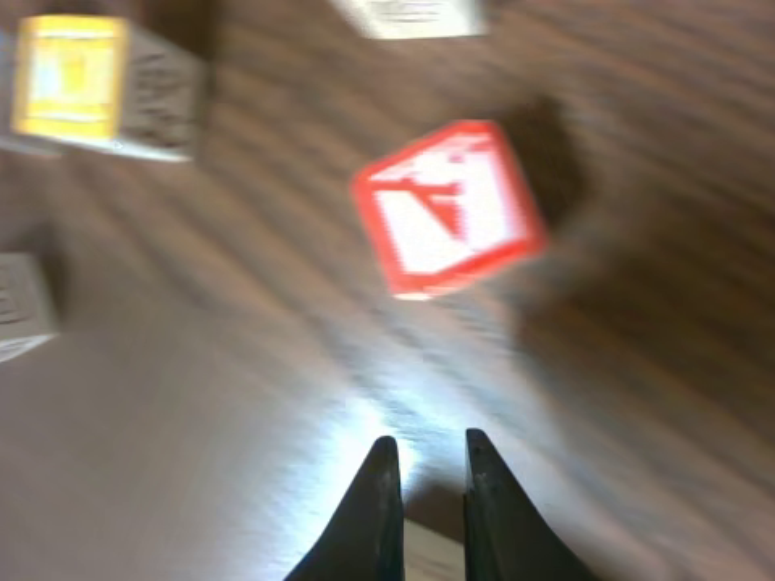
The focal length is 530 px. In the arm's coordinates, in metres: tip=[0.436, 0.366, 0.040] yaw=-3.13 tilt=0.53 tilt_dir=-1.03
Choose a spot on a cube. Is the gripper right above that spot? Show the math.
Cube: pixel (443, 196)
Spot straight below the gripper: (464, 426)
Offset right in the picture ≈ 0.003 m
Offset up in the picture ≈ 0.054 m
Picture right, in the arm's axes = (cos(yaw), sin(yaw)) = (cos(-3.13), sin(-3.13)) = (-1.000, -0.012)
Picture up, in the arm's axes = (-sin(yaw), cos(yaw)) = (0.012, -1.000)
Move = offset right × picture right + offset up × picture up = 0.003 × (-1.000, -0.012) + 0.054 × (0.012, -1.000) = (-0.002, -0.054) m
New position = tip + move = (0.436, 0.366) + (-0.002, -0.054) = (0.434, 0.312) m
Distance to move = √((-0.002)² + (-0.054)²) = 0.054 m
Lined up (within 0.02 m)? 0.054 ≥ 0.02, so no
